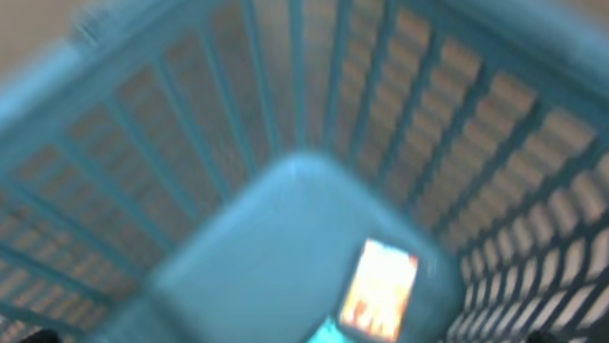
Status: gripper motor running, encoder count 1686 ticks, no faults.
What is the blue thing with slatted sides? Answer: A plastic basket
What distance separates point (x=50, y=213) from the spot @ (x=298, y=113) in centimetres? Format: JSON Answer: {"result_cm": 22.5}
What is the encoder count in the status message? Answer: 1686 ticks
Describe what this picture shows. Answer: A blurry view down into a blue plastic basket with slatted sides, holding a small white and orange item and a bright turquoise item at the bottom.
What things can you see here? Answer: A blue basket, a white and orange packet-like item, and a bright turquoise item
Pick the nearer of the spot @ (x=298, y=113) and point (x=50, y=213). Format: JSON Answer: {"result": "point (x=50, y=213)"}
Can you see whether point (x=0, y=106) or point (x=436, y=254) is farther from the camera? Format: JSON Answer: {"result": "point (x=436, y=254)"}
